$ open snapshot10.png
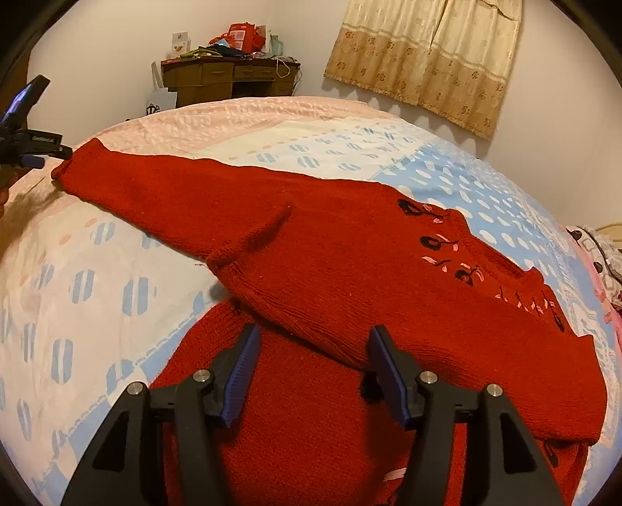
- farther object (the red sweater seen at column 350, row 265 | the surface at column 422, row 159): the surface at column 422, row 159
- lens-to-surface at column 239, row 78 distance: 129.0 cm
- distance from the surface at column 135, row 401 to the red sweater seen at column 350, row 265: 14.1 cm
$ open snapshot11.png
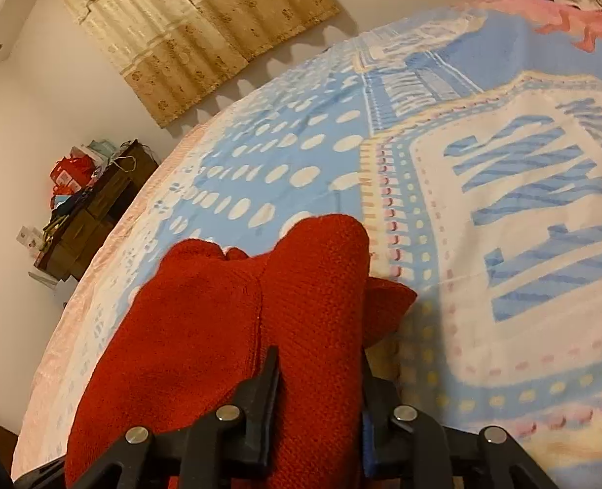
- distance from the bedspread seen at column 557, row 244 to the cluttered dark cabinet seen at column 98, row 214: 217.9 cm
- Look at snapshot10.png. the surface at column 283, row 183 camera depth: 22.9 cm
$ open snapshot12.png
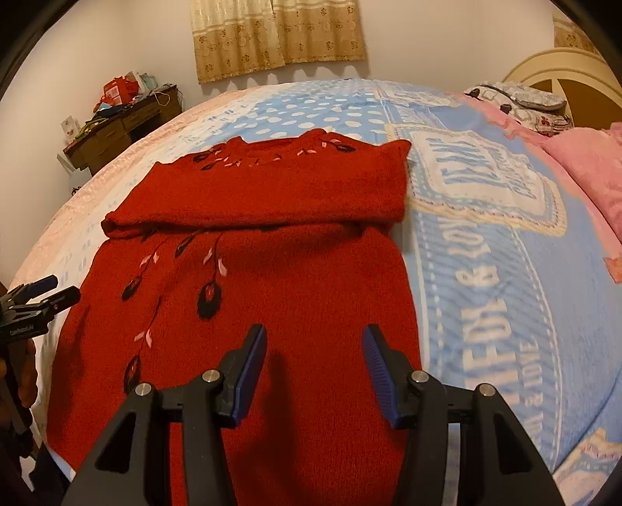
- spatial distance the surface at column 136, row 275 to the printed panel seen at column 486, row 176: 43.4 cm
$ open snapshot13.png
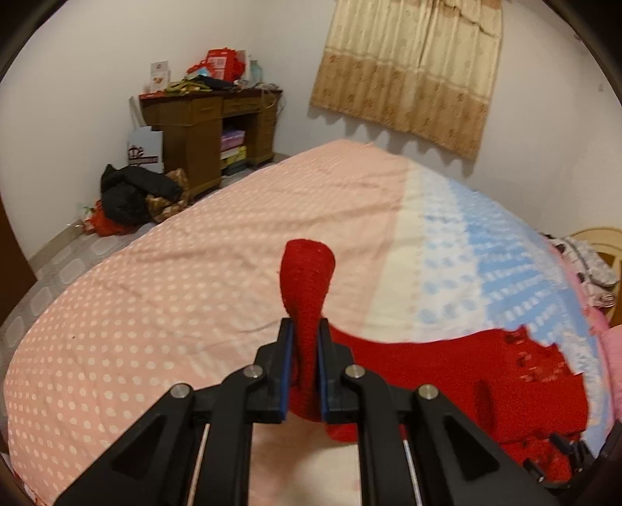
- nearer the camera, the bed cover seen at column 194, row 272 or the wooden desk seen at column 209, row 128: the bed cover
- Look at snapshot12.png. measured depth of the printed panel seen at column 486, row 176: 24.8 cm
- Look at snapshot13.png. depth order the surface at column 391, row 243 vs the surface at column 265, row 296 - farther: the surface at column 391, row 243
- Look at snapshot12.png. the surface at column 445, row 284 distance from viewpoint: 15.6 cm
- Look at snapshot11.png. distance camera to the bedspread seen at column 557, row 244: 11.0 cm
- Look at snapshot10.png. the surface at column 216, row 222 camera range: 17.1 cm
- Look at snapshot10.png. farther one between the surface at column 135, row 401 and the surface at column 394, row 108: the surface at column 394, row 108
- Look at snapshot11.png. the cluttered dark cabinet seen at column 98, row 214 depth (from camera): 169.6 cm
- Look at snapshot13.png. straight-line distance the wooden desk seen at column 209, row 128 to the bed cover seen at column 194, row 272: 139.7 cm
